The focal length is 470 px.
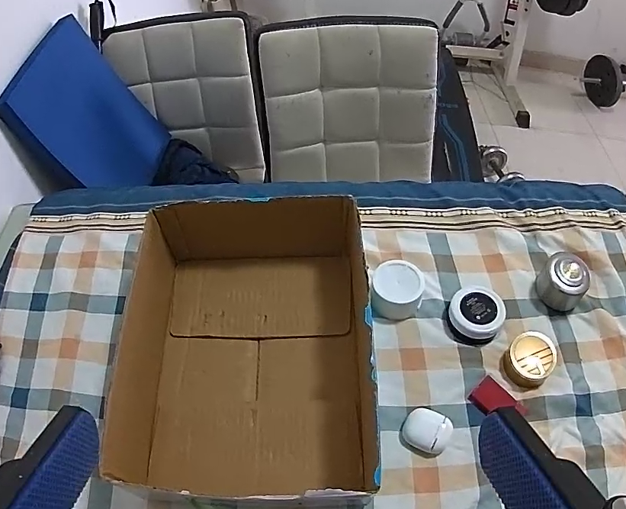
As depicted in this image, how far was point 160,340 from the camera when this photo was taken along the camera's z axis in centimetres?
54.3

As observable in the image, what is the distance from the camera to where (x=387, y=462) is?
0.465 m

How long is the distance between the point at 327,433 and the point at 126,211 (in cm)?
45.7

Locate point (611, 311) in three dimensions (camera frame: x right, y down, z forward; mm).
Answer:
(419, 76, 556)

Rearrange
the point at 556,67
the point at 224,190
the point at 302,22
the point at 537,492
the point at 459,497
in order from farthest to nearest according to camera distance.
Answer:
1. the point at 556,67
2. the point at 302,22
3. the point at 224,190
4. the point at 459,497
5. the point at 537,492

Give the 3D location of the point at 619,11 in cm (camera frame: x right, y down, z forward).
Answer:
(173.6, -137.0, 194.2)

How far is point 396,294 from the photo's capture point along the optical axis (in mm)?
561

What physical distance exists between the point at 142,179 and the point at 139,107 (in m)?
0.179

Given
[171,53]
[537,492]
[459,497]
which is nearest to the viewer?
[537,492]

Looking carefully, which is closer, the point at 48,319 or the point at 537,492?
the point at 537,492

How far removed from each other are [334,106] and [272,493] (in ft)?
2.633

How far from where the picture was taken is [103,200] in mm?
712

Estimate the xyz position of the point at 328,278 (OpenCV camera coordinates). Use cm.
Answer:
(2.0, 3.1, 61.0)

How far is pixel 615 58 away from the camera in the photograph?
219.6 centimetres

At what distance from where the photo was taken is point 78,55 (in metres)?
0.835

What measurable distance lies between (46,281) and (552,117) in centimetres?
225.5

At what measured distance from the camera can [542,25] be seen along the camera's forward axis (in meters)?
2.123

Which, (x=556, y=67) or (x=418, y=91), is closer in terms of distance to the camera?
(x=418, y=91)

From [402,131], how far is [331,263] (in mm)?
543

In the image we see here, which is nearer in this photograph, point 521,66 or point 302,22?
point 302,22

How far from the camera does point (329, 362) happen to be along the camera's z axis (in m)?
0.538

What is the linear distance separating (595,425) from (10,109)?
102.2 cm

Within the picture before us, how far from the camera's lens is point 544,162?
6.002 ft
